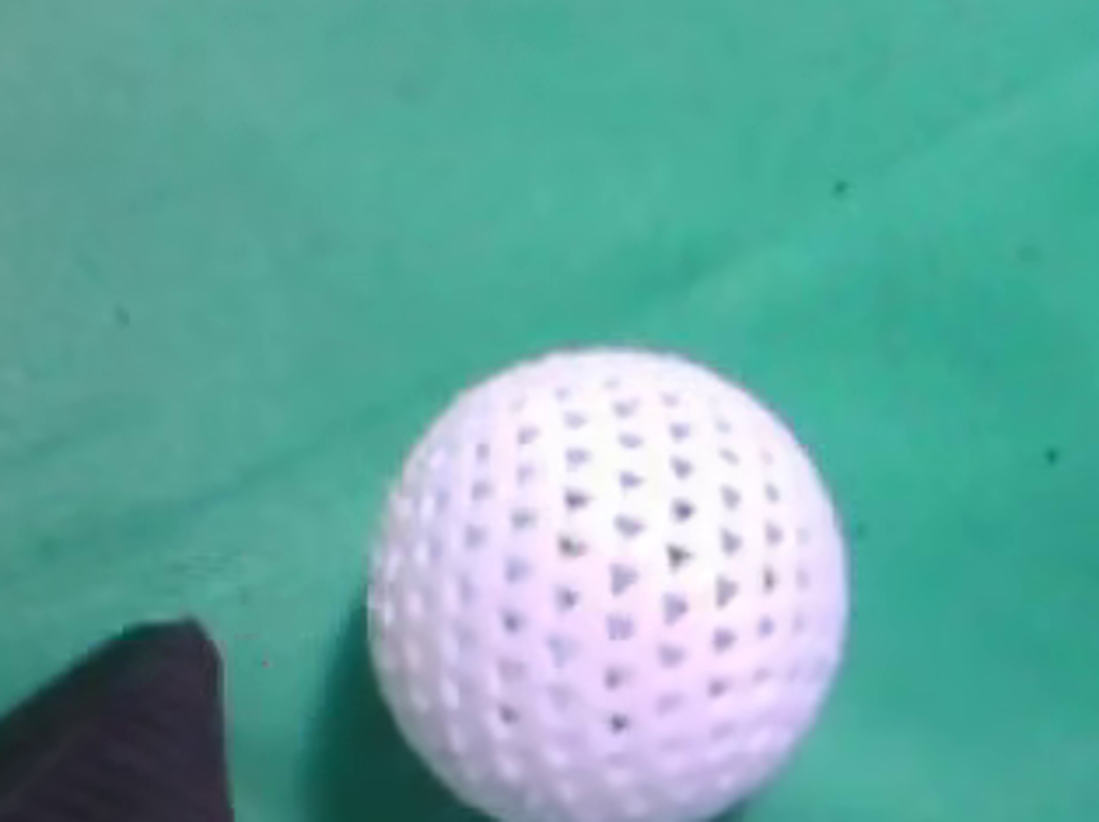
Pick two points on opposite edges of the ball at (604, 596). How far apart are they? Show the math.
Physical size ≈ 3.8 cm
Edge pixels: (369, 596), (848, 596)
Apparent size = 848 − 369 = 479 px
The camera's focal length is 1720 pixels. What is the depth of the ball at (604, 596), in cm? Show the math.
Depth = focal length × physical size ÷ apparent size = 1720 × 3.8 ÷ 479 = 13.6 cm
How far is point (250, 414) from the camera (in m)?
0.17
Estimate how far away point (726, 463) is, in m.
0.14
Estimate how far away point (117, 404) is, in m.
0.17
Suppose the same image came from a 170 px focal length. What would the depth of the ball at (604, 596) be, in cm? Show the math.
Depth = focal length × physical size ÷ apparent size = 170 × 3.8 ÷ 479 = 1.3 cm
